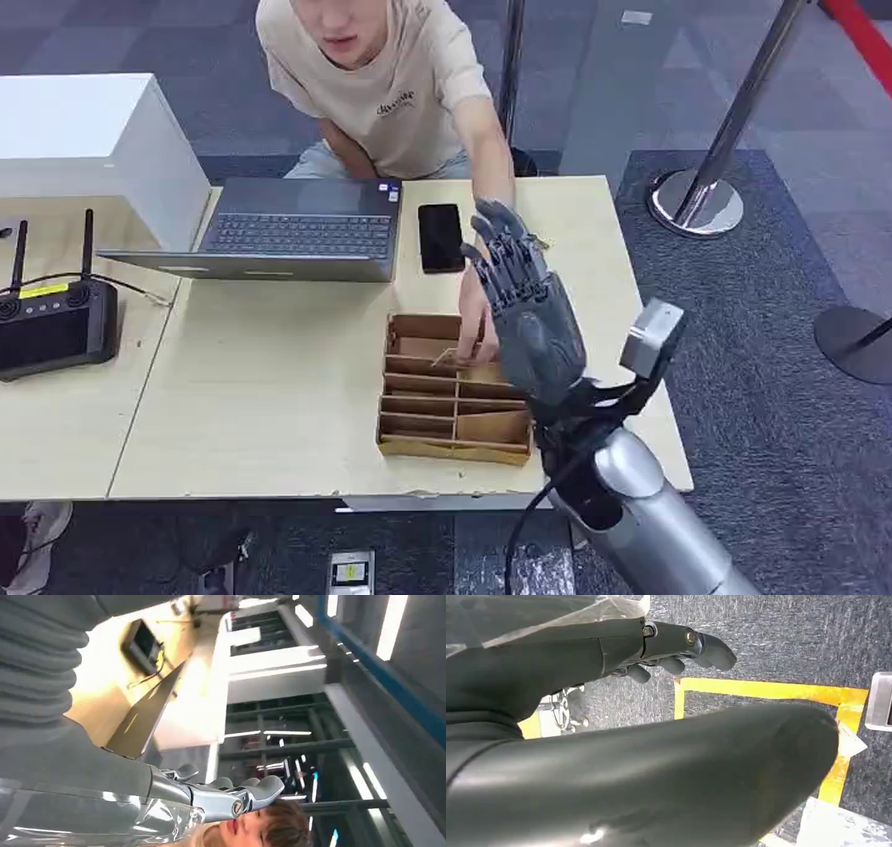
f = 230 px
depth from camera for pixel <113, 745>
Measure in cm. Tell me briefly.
Pixel <113, 745> has a depth from the camera of 51.7 cm.
